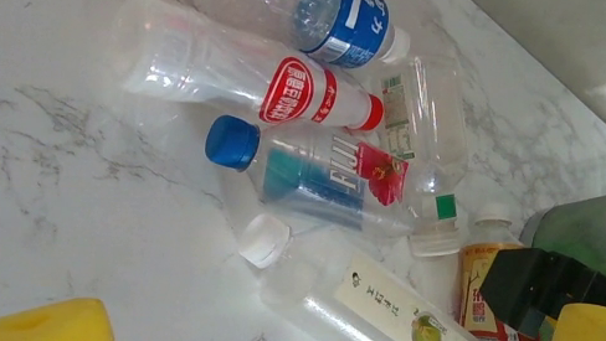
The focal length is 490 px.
(1) If I want to set a napkin beside the blue label at <355, 37> on the side away from the marble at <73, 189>, which side of the blue label at <355, 37> is that in the image, right or left?
Solution: Right
(2) After releasing the marble, which way in the camera image should the wrist move to get to the blue label at <355, 37>, right or left?
Solution: Right
(3) If pixel rows were numbered from the bottom of the photo upward, which of the blue label at <355, 37> or the marble would sit on a higher-numbered row?
Solution: The blue label
